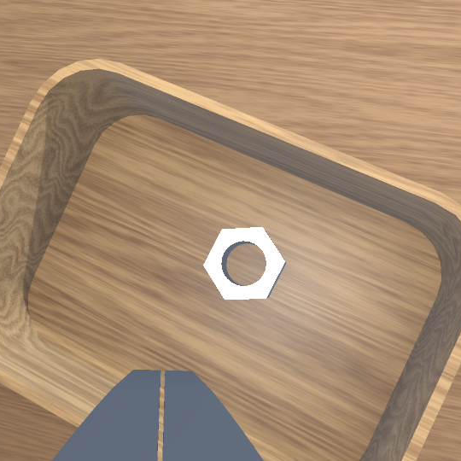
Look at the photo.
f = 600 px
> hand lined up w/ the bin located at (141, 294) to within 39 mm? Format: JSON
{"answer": false}
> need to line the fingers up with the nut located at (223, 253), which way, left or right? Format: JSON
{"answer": "right"}
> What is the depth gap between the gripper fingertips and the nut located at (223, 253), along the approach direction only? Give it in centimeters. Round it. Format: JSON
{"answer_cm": 18}
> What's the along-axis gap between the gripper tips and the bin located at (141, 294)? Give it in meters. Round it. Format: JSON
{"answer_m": 0.20}
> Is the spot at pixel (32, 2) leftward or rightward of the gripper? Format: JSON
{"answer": "left"}
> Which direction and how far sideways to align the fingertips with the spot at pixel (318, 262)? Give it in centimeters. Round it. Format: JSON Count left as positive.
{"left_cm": -8}
